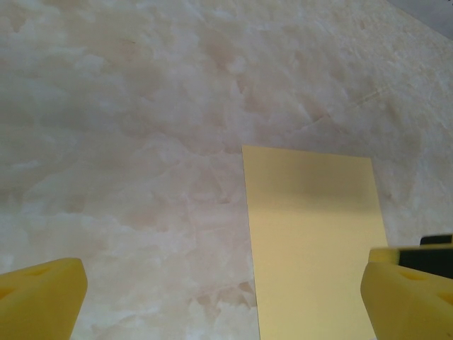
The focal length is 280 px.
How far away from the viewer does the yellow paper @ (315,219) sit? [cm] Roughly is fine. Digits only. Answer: 28
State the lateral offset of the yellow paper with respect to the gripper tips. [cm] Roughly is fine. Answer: 9 to the right
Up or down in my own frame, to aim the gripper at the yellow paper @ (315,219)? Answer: down
